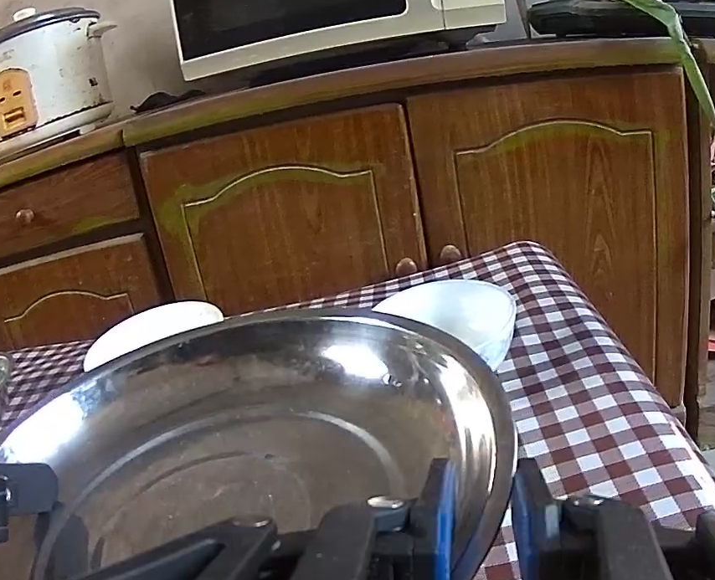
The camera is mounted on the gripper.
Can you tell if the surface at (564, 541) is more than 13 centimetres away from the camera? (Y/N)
N
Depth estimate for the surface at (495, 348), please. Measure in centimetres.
45.7 centimetres from the camera.
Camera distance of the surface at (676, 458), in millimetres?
Estimated at 361 millimetres.
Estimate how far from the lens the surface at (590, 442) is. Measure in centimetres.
I'd estimate 40.3 centimetres.
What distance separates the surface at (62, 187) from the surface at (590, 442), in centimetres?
Just about 79.8 centimetres.
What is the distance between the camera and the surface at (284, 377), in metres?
0.225 metres or so.
